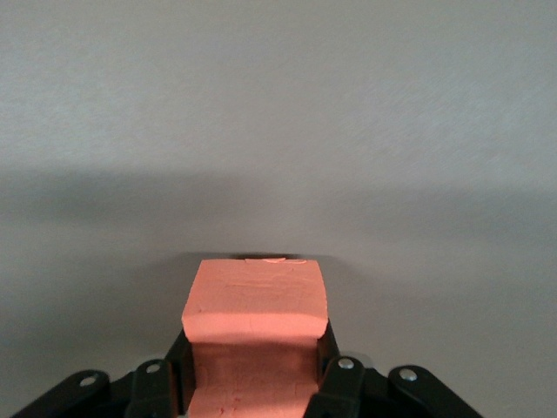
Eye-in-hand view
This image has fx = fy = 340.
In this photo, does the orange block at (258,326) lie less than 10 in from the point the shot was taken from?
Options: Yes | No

Yes

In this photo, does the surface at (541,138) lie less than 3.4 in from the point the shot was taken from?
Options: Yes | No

No

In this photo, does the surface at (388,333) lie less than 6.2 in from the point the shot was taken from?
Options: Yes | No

No

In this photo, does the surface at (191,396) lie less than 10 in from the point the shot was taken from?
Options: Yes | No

Yes

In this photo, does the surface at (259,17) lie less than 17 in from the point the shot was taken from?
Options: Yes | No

Yes

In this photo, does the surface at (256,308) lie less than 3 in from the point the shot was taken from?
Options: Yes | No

No

